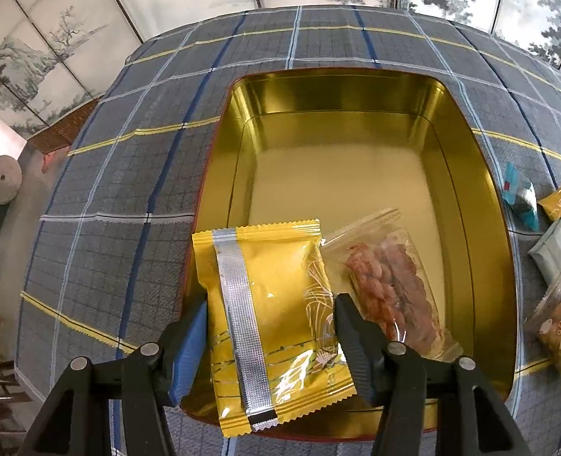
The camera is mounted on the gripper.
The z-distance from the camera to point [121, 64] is 0.822 m.
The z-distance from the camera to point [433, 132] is 0.189 m.
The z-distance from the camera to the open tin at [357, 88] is 0.183 m.
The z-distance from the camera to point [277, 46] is 0.283 m.
